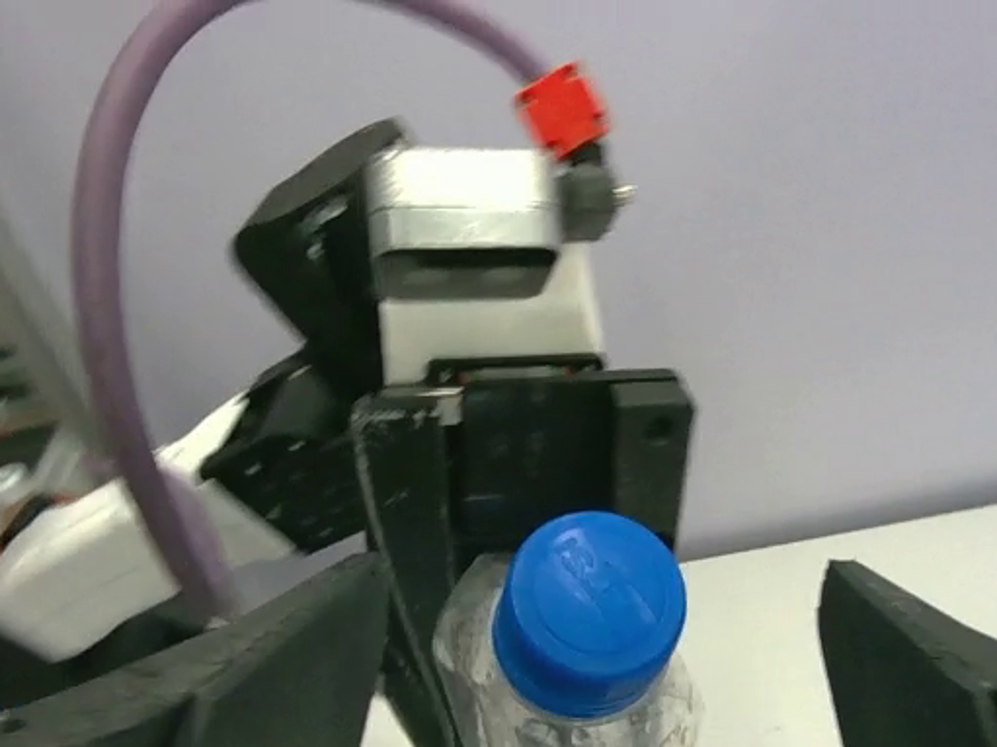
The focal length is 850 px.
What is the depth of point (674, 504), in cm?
23.5
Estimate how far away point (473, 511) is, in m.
0.233
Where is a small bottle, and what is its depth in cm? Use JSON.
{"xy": [570, 687], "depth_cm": 13.3}
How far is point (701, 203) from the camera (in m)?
0.615
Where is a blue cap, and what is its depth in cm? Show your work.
Location: (592, 605)
Opposite edges: (557, 715), (623, 517)
Size in the image = sqrt((623 - 557)^2 + (715 - 517)^2) = 209 px
Actual size ≈ 3.4 cm
Depth = focal length * actual size / size in the image = 850 * 3.4 / 209 = 13.8 cm
